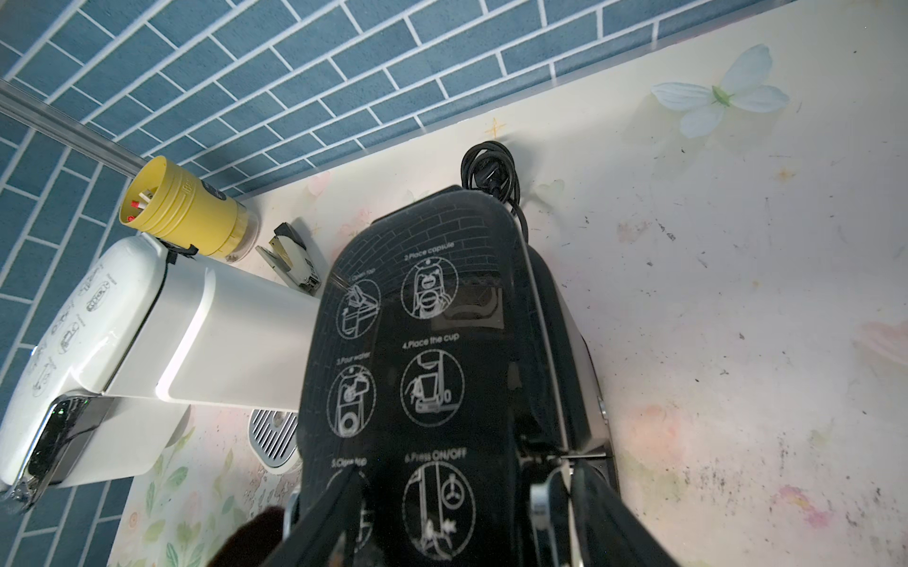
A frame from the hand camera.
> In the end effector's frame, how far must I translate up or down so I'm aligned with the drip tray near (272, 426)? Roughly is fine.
Shift 24 cm down.
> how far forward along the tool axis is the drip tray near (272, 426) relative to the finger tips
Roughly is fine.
About 23 cm along the axis.
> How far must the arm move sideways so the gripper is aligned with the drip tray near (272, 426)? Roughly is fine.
Close to 24 cm to the left.
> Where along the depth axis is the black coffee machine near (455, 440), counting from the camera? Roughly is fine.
It's about 9 cm away.
